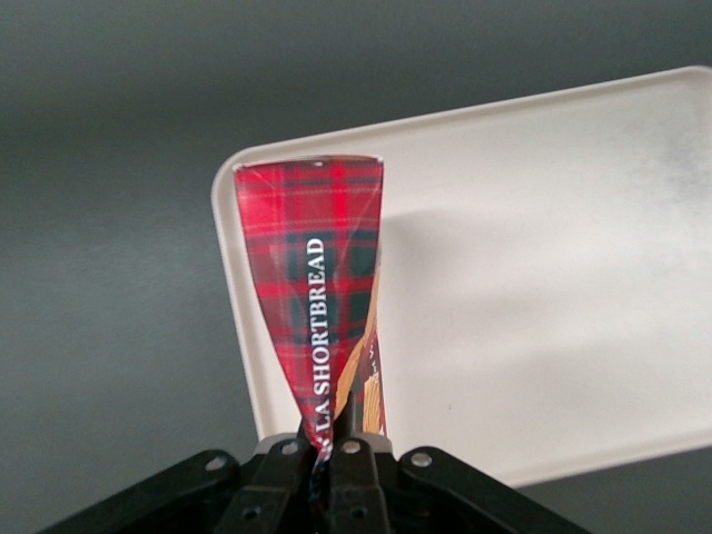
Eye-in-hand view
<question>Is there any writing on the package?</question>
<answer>Yes, in white letters.</answer>
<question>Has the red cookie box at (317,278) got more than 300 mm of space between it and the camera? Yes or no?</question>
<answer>no</answer>
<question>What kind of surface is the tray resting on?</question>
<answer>It is on a plain dark grey surface.</answer>
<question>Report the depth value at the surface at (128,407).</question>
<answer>299 mm</answer>
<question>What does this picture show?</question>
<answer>A black gripper holds a red tartan shortbread package over a cream-white tray on a grey surface.</answer>
